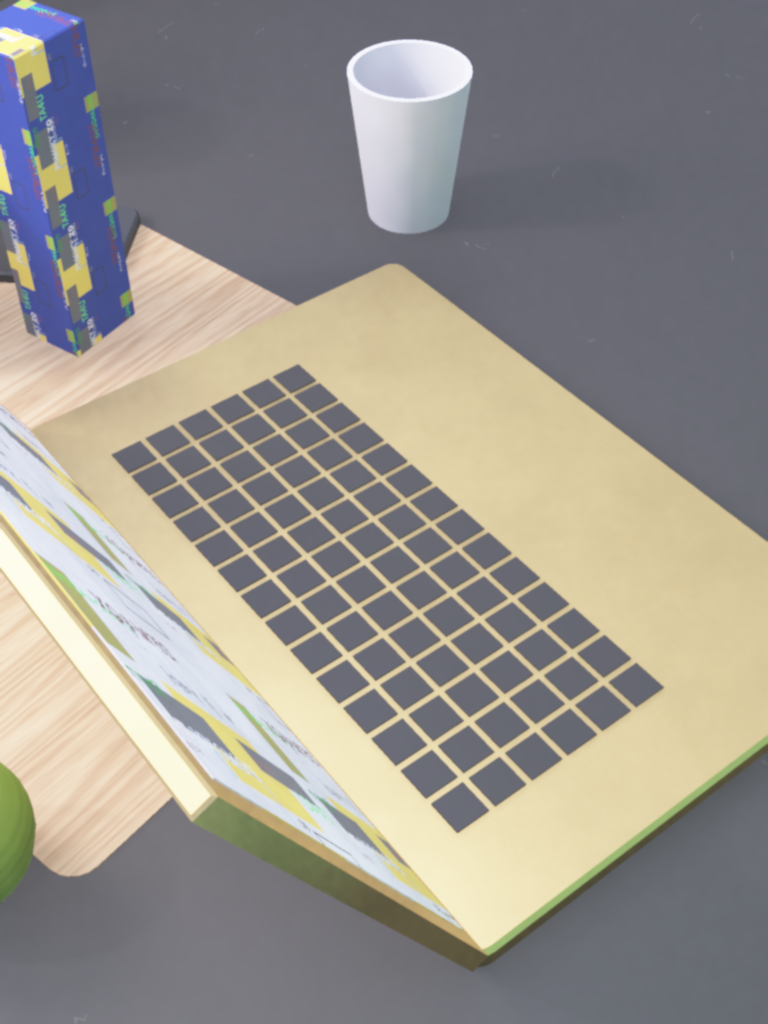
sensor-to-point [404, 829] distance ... 51 cm
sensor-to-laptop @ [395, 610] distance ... 59 cm
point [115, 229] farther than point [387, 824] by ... 19 cm
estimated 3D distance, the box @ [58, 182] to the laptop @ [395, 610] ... 27 cm
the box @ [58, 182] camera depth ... 66 cm
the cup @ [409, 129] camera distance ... 75 cm
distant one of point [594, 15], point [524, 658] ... point [594, 15]
